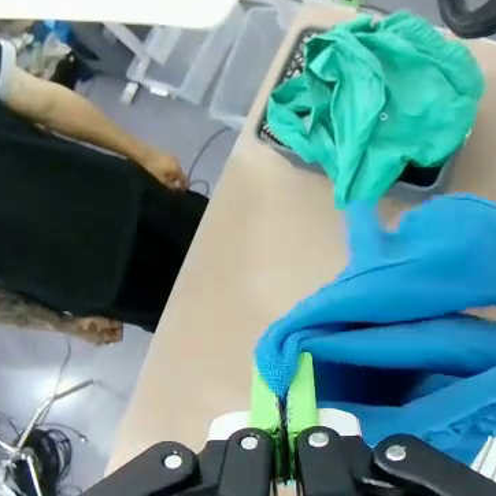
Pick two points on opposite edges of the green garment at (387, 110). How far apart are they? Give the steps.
Real size ≈ 22.6 cm
Endpoints: (321, 34), (435, 165)
Size in pixels = √((435 - 321)² + (165 - 34)²) = 174 px
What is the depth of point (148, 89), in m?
2.22
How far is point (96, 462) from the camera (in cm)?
187.2
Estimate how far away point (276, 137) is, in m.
0.76
